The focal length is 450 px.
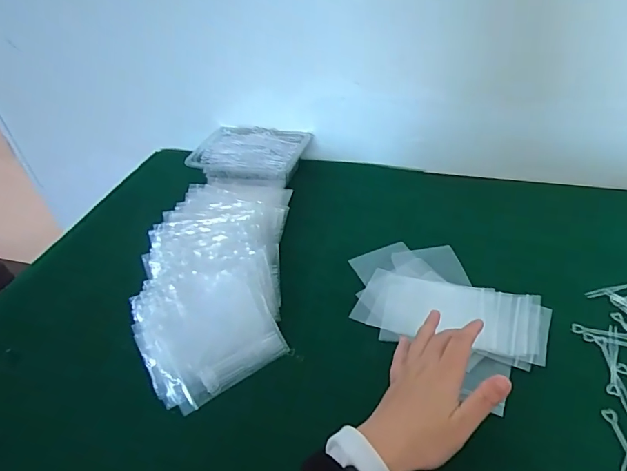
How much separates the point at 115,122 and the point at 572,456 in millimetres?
1333

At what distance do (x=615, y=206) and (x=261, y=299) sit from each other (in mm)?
498

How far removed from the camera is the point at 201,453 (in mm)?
766

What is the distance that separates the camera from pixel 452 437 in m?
0.338

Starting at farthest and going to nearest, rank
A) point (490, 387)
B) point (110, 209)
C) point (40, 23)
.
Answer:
point (40, 23)
point (110, 209)
point (490, 387)

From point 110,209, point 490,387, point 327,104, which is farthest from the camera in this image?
point 327,104

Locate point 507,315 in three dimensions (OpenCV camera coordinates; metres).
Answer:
(0.209, 0.086, 0.477)

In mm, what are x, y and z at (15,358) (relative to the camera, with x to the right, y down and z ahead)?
(-349, 144, 554)

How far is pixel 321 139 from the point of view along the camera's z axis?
30.65 inches

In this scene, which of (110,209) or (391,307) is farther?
(110,209)

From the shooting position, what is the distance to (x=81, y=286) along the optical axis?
730 millimetres

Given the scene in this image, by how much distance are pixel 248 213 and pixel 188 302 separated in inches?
5.42

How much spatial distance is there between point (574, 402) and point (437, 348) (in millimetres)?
158

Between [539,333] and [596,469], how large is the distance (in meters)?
0.130

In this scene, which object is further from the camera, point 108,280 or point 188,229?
point 108,280

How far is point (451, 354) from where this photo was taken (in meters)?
0.379

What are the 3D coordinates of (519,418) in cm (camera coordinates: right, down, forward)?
(20.1, 17.9, 43.3)

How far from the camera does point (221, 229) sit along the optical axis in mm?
549

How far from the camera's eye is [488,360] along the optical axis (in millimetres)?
451

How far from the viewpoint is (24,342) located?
0.569m

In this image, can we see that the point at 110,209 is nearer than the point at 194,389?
No

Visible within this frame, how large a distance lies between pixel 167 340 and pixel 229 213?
0.172 m

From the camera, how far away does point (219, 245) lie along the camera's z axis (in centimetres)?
52.7
